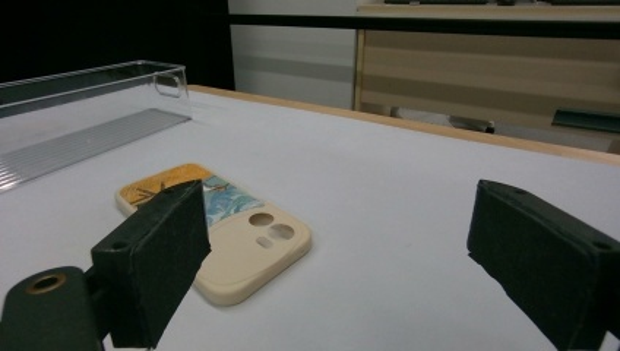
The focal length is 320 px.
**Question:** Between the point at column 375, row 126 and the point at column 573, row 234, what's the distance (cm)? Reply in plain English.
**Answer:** The straight-line distance between the point at column 375, row 126 and the point at column 573, row 234 is 37.1 centimeters.

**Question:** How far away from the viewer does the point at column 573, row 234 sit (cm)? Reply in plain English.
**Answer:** The depth of the point at column 573, row 234 is 6.5 centimeters.

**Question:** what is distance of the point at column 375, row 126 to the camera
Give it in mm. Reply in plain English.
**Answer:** The estimated depth of the point at column 375, row 126 from the camera is 426 millimeters.

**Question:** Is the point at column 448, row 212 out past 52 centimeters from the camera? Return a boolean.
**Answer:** False

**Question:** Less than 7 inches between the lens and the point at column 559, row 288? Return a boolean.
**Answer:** True

